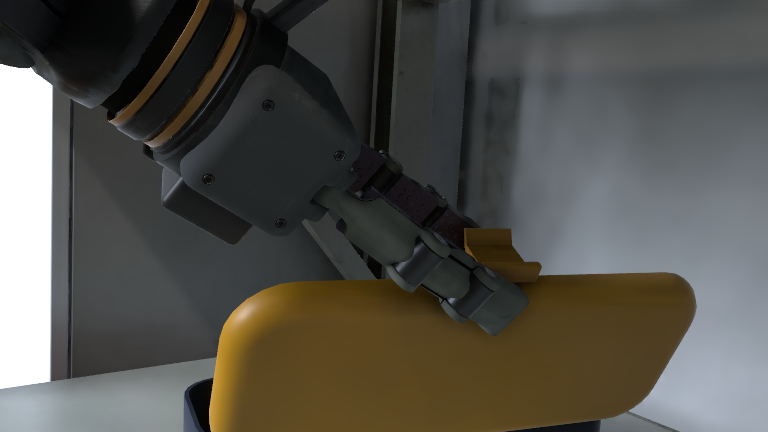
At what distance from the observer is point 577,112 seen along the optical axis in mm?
799

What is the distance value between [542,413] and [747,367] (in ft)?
1.155

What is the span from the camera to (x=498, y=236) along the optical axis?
35.9 centimetres

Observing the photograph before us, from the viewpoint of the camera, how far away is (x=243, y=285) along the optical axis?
76.3cm

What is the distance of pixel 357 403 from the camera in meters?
0.342

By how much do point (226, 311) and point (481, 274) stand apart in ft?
1.663

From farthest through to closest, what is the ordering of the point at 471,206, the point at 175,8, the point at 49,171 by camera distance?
the point at 471,206 > the point at 49,171 > the point at 175,8

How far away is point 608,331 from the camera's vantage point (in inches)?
14.71

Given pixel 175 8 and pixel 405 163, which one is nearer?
pixel 175 8

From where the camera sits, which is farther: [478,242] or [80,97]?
[478,242]

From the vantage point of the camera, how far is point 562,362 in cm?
37.6

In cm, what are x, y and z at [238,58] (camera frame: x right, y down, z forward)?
(-5.0, -5.4, 24.5)

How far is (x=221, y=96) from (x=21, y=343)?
25.40 inches

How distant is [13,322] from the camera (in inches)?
31.63

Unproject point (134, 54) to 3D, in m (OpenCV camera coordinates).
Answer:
(-0.080, -0.052, 0.228)

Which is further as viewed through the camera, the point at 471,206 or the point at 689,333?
the point at 471,206

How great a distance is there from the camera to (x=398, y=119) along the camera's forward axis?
787 millimetres

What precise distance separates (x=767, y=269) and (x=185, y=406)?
51.0cm

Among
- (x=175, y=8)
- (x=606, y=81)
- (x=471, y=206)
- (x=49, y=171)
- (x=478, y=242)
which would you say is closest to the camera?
(x=175, y=8)

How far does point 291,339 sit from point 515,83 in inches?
25.18

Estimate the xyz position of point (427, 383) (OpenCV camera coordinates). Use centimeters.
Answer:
(2.1, 8.2, 35.0)

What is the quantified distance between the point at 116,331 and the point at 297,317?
45.4cm

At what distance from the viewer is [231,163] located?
0.814ft
